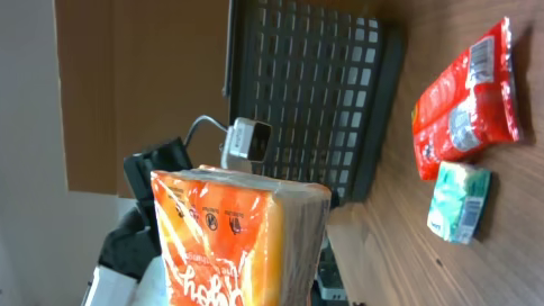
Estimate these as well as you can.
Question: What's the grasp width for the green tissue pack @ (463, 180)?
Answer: Approximately 4.7 cm

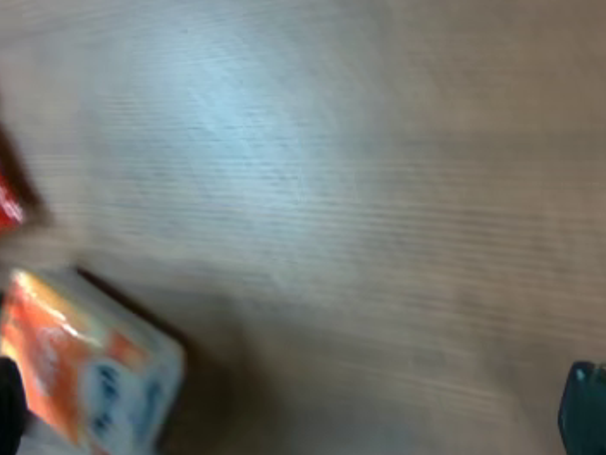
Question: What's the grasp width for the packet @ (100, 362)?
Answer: Approximately 5.0 cm

